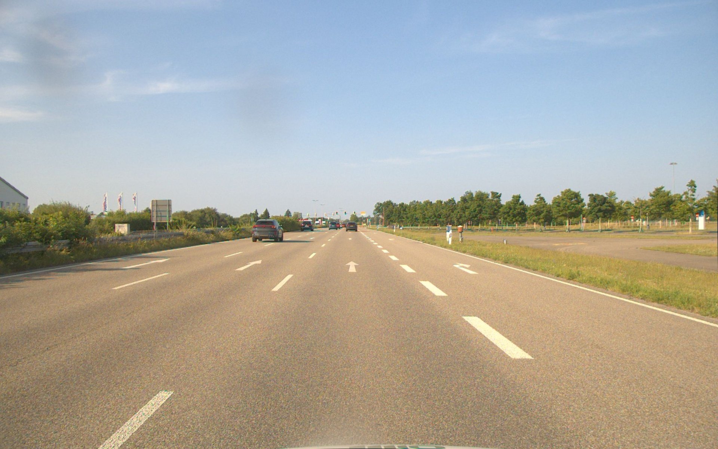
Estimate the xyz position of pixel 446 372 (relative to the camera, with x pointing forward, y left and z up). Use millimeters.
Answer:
(6181, -835, -1483)

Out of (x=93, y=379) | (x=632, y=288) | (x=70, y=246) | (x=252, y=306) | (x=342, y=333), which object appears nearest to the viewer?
(x=93, y=379)

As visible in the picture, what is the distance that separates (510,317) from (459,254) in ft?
63.1

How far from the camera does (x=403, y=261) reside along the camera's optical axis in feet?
77.3

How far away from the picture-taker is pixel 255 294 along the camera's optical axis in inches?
495

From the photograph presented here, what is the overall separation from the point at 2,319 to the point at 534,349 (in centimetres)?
777

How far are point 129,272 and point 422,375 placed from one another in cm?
1344

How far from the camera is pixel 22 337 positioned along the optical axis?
7729 mm

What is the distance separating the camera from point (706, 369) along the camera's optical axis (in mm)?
6509

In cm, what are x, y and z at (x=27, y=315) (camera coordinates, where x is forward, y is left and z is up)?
(950, 532, -142)

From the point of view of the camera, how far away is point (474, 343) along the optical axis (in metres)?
7.75

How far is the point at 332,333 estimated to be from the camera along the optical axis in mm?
8313

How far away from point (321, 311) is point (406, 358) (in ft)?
12.3

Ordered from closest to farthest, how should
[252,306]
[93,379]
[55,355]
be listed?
[93,379]
[55,355]
[252,306]

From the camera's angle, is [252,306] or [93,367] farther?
[252,306]

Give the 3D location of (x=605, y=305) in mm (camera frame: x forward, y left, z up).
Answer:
(11419, -4550, -1532)

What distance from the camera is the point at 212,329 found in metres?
8.38

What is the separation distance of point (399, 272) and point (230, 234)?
29.6 m

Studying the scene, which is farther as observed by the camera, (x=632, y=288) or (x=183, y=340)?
(x=632, y=288)

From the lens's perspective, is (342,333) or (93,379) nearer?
(93,379)

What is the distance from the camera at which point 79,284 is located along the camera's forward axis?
14183mm

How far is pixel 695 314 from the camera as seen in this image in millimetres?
10408

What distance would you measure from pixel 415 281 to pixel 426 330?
275 inches
